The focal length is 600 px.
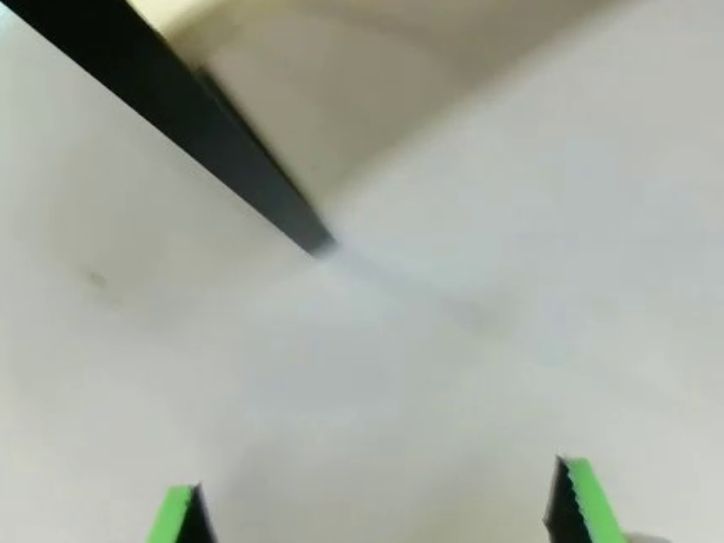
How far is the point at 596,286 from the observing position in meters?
0.225

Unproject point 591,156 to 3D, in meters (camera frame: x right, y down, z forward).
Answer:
(0.094, -0.049, 0.236)

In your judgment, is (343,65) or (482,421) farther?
(343,65)

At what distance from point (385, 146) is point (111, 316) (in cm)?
13.2

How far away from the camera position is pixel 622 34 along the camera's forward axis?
246 mm

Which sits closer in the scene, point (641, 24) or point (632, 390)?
point (632, 390)

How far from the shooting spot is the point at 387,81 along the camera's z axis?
0.812 feet

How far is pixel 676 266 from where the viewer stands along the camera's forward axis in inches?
8.84

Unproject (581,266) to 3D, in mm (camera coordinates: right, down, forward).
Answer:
(86, -3, 227)

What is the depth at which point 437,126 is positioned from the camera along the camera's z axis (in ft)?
0.793

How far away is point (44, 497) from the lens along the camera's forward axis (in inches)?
8.74

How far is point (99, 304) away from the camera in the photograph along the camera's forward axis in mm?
237

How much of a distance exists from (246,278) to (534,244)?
0.372 ft

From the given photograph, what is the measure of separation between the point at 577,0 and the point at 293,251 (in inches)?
6.86

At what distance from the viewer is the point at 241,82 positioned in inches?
9.89

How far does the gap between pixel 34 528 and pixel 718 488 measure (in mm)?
292

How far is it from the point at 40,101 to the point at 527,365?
0.828ft

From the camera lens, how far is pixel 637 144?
0.772ft

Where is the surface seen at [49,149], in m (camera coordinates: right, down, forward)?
(-0.145, -0.060, 0.253)

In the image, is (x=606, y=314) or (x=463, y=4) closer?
(x=606, y=314)

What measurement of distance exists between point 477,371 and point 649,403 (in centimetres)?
7.1
